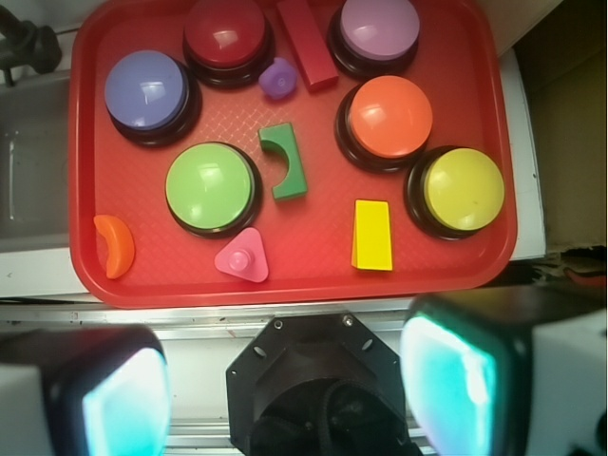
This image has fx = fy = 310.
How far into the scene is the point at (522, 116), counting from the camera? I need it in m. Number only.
0.293
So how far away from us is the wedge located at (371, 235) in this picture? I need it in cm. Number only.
27.3
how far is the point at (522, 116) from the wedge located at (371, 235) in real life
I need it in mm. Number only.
199
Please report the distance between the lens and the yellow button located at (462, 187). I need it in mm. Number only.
255
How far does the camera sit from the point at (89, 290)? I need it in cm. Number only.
26.7
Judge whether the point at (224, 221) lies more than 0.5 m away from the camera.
No.
